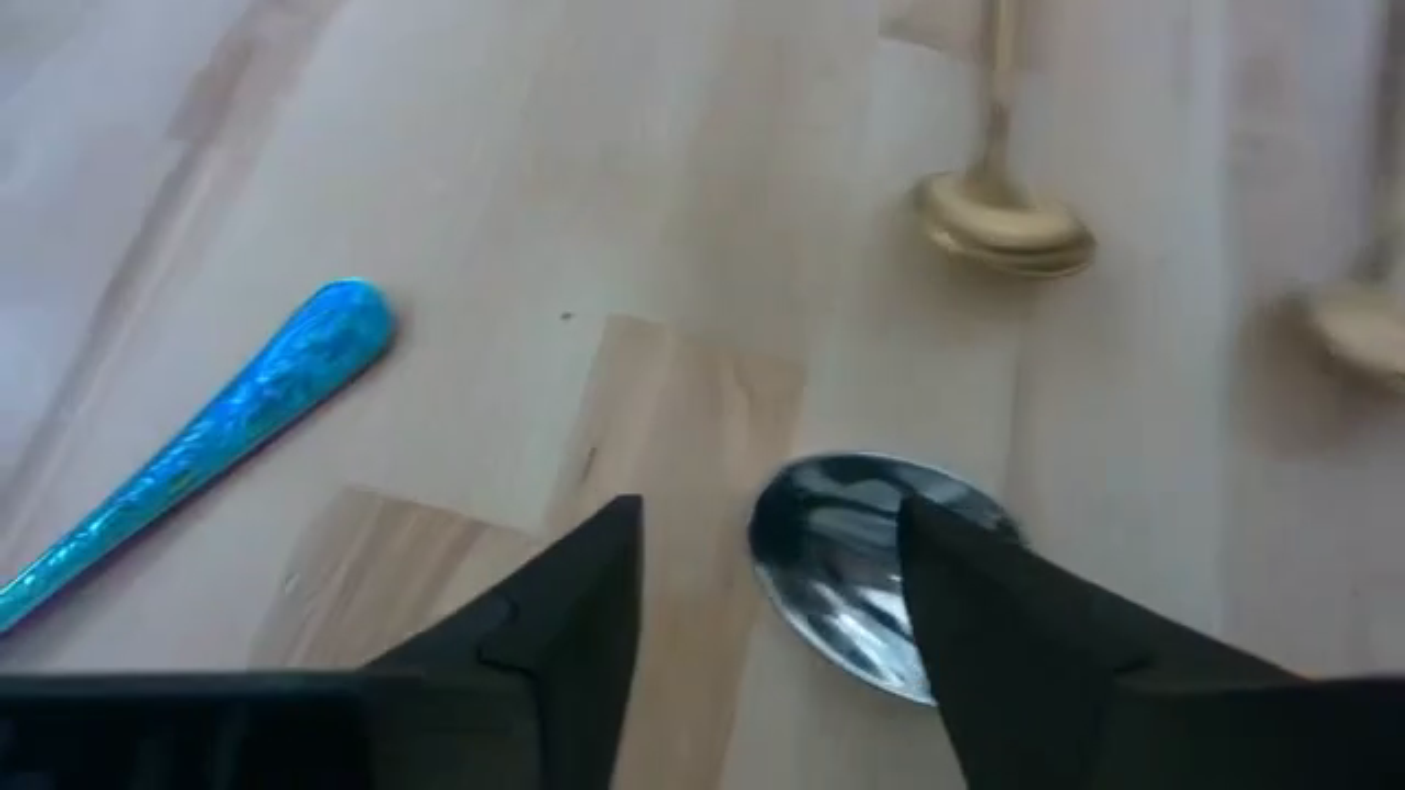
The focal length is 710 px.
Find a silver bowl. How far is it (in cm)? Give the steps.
Location: (855, 565)
Endpoints: (819, 649), (920, 466)
Apparent span = sqrt((920 - 819)^2 + (649 - 466)^2) = 209 px
Physical span: about 3.7 cm
Depth = focal length * physical span / apparent span = 710 * 3.7 / 209 = 12.6 cm
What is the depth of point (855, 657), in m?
0.118
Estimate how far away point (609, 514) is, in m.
0.097
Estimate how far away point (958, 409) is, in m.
0.149
